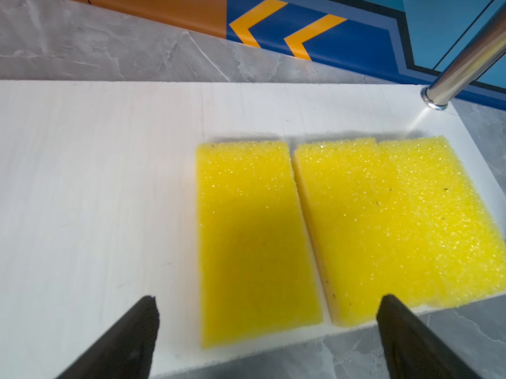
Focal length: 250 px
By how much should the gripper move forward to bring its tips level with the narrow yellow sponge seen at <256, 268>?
43 mm.
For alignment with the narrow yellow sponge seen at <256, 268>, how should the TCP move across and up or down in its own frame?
Left by 7 mm, down by 27 mm.
